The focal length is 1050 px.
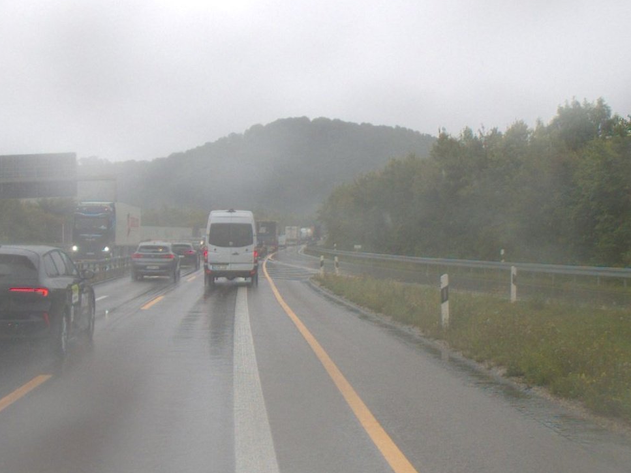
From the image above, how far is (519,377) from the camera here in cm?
1273

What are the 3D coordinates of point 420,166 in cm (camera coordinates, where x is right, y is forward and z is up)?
(792, 8045, 507)

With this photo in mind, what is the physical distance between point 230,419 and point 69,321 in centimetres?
523

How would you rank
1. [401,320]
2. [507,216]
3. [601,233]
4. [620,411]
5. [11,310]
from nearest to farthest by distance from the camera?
[620,411]
[11,310]
[401,320]
[601,233]
[507,216]

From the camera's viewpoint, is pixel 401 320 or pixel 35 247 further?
pixel 401 320

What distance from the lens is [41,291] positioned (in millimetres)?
12497

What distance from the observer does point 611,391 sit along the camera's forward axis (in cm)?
1022

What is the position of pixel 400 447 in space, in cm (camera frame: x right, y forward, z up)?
(63, 790, -150)

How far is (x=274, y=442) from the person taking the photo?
26.9 ft

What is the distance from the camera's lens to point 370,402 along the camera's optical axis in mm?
10259

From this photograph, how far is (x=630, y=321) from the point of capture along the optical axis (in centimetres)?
2021

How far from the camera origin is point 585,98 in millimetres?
69067

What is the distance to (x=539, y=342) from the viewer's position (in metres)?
14.3

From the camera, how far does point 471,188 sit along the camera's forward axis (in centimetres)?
6233

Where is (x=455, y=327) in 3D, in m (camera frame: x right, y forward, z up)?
(2.38, 18.16, -1.49)

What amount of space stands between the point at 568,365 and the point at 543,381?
34cm

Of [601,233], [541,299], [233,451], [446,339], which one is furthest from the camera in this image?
[601,233]

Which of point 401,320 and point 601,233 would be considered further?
point 601,233

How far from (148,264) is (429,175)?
3010 centimetres

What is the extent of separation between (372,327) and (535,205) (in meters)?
36.8

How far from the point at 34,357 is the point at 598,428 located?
6.38m

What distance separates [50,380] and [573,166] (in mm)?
43494

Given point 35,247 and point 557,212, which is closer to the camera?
point 35,247
